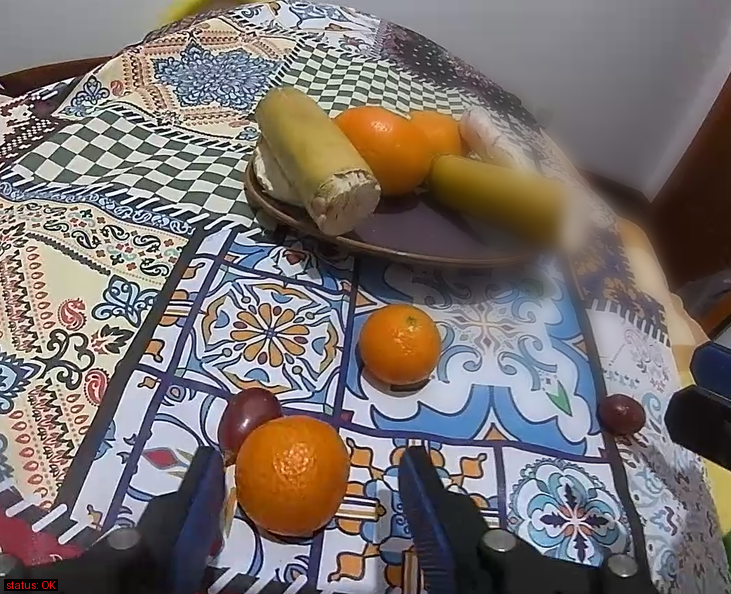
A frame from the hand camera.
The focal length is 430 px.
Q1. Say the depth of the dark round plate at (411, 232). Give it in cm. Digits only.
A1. 24.7

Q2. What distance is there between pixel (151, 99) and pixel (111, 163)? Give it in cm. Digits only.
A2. 9.6

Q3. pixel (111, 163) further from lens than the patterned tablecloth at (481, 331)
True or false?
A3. True.

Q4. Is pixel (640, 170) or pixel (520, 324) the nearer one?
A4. pixel (520, 324)

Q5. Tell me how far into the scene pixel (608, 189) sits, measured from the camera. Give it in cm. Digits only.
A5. 192.9

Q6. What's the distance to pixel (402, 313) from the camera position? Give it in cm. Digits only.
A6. 17.0

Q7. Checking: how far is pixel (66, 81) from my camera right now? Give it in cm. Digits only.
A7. 27.7

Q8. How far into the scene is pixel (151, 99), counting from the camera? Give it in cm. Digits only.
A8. 29.6

